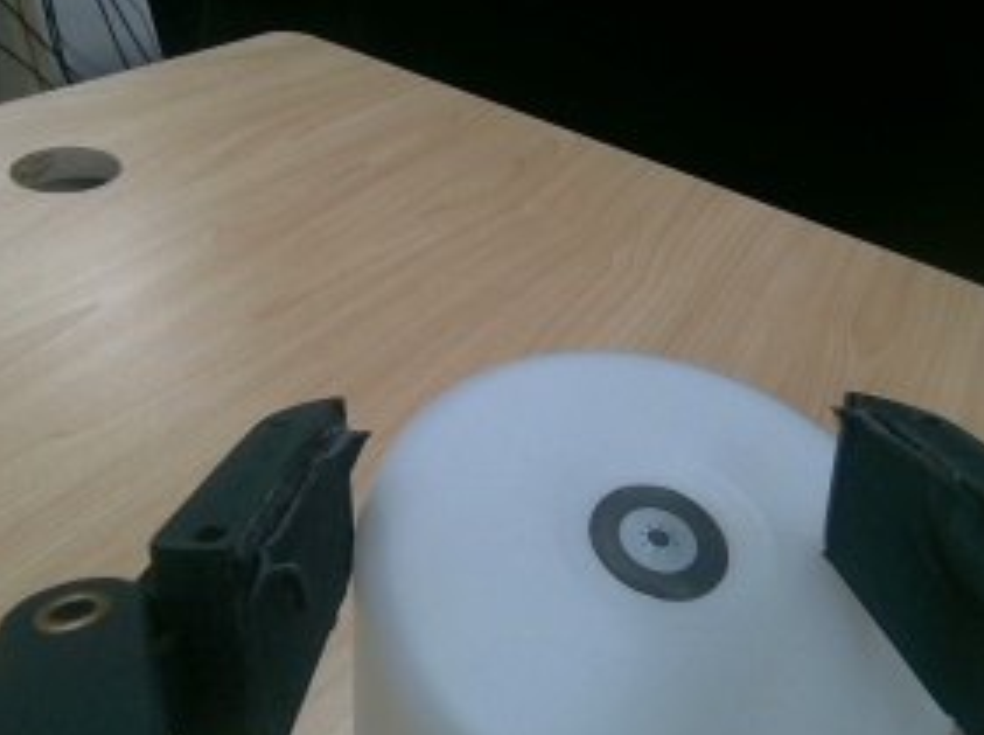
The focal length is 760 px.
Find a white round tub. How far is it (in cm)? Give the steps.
Pixel: (628, 579)
Endpoints: (358, 588), (845, 588)
Apparent size = 845 - 358 = 487 px
Physical size ≈ 5.6 cm
Distance from the camera = focal length × physical size / apparent size = 760 × 5.6 / 487 = 8.7 cm
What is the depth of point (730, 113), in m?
0.617
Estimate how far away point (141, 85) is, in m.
0.461
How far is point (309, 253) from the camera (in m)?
0.353
